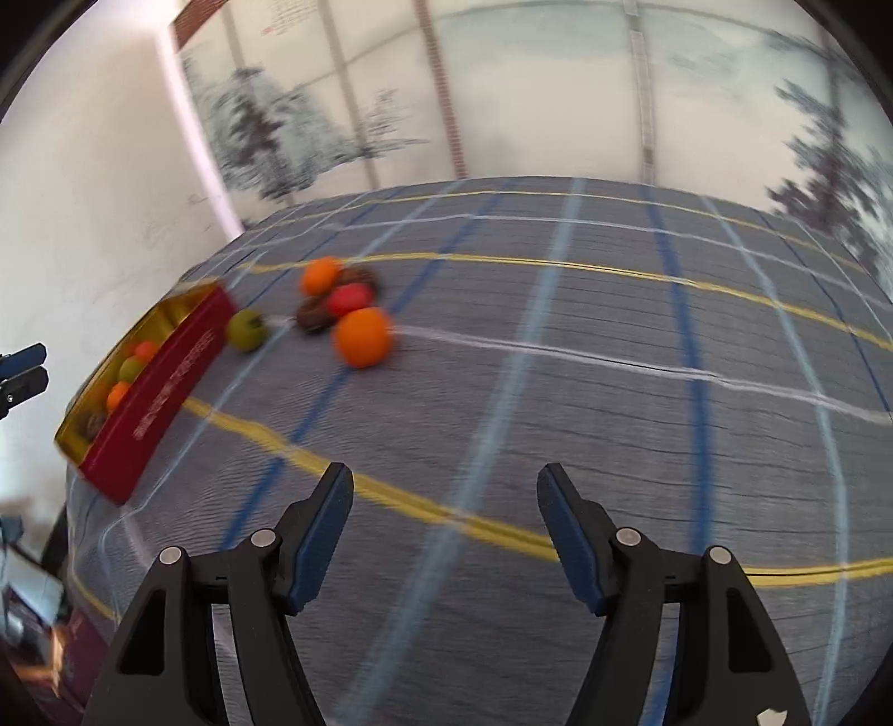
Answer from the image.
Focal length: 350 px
Input: Does the orange fruit at (361, 336) have a width larger than 50 mm? (Y/N)
Output: N.
Input: Of the two, the red fruit at (355, 296) and the orange fruit at (361, 336), which is closest to the camera?
Output: The orange fruit.
Input: What's the distance to the green fruit at (246, 331) from the camera position, in millimeters?
Output: Roughly 247 mm.
Input: Please estimate how far the green fruit at (246, 331) lies from the orange fruit at (361, 336). (in millimeters)
Output: Roughly 125 mm.
